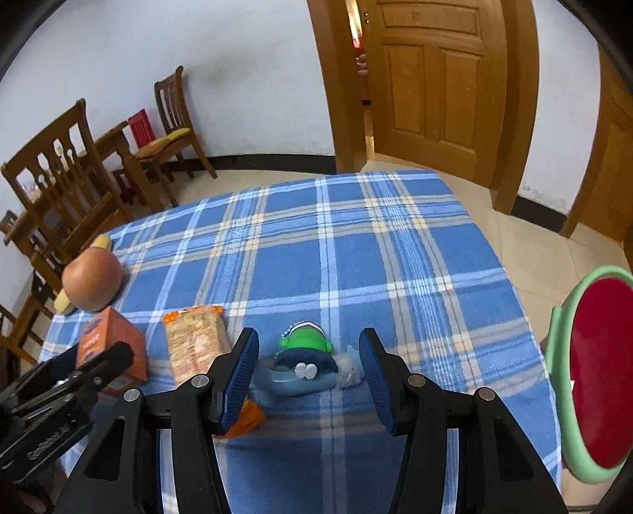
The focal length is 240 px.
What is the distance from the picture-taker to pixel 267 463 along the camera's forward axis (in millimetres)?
102

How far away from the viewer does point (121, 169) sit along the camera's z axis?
4.883 feet

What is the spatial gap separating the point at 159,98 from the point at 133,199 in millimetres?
1019

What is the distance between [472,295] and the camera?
147mm

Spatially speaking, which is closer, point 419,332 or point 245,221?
point 419,332

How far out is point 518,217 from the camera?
0.906 m

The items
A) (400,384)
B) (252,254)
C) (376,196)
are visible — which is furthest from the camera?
(376,196)

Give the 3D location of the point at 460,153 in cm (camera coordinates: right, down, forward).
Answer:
(83.5, -65.4, 106.0)

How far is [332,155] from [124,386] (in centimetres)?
135.9

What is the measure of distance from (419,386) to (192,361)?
0.125 metres

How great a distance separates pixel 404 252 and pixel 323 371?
0.114m

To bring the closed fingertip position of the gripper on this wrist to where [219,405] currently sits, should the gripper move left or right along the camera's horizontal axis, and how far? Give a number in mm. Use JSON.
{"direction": "left", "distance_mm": 30}

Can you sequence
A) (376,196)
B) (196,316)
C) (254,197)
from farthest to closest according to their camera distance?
1. (254,197)
2. (376,196)
3. (196,316)

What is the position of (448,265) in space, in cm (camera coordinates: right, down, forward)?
(10.6, -0.4, 16.8)

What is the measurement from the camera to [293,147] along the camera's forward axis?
131.7cm

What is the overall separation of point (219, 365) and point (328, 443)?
0.073 metres

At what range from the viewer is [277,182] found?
1418mm

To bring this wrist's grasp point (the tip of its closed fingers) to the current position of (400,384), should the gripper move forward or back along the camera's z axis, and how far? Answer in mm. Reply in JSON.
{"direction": "back", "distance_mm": 55}

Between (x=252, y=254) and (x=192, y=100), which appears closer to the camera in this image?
(x=252, y=254)

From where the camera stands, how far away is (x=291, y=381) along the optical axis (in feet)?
0.395

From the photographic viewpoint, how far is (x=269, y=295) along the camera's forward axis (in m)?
0.179

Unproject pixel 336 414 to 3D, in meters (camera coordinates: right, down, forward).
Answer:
(0.014, 0.079, 0.117)

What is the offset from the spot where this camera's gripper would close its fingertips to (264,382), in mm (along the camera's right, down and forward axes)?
(-27, 26, -4)

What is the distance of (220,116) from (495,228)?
5.673 feet

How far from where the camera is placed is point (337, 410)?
0.389 ft

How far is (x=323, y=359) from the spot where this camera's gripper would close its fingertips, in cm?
1.4

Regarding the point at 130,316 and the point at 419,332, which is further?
the point at 130,316
